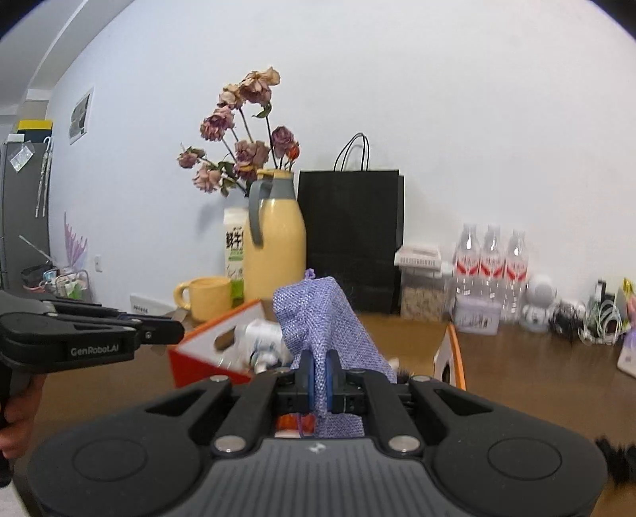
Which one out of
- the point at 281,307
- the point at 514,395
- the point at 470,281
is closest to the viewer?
the point at 281,307

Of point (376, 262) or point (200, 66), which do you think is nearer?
point (376, 262)

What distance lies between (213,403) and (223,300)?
553mm

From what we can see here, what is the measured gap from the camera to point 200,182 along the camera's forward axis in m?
0.64

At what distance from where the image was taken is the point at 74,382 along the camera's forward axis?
12.22 inches

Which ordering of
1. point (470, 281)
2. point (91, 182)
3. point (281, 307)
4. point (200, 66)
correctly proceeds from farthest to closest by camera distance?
point (91, 182)
point (200, 66)
point (470, 281)
point (281, 307)

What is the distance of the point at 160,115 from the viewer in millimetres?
959

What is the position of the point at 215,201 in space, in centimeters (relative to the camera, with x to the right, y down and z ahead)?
(-34.7, -28.9, 92.6)

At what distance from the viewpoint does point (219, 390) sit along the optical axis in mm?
80

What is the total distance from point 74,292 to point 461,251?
1.88m

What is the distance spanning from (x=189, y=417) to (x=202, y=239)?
3.329 feet

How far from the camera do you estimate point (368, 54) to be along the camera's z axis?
628 mm

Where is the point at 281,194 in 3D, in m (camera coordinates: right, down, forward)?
(-0.076, -0.189, 0.585)

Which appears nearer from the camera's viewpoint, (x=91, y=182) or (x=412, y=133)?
(x=412, y=133)

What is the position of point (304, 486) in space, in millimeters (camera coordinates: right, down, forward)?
(-2, 35, 44)

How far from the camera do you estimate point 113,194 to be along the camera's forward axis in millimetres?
1179

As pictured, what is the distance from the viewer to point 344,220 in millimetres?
662

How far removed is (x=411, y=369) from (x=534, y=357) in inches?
10.41

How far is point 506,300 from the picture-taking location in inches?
23.44

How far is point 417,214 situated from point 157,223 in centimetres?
98.6

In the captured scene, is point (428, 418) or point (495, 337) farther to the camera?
point (495, 337)

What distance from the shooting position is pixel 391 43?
594 mm

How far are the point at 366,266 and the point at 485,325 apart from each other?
0.29m
